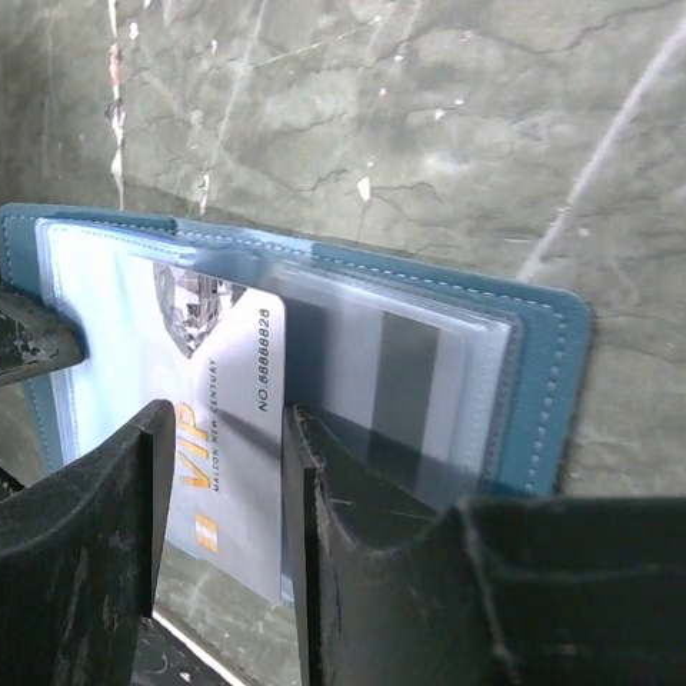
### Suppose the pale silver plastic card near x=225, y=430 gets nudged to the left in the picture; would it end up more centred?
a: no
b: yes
a

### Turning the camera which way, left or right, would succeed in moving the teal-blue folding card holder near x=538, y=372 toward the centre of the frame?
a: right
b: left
a

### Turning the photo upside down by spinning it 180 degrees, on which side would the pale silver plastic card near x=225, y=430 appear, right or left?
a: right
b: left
a

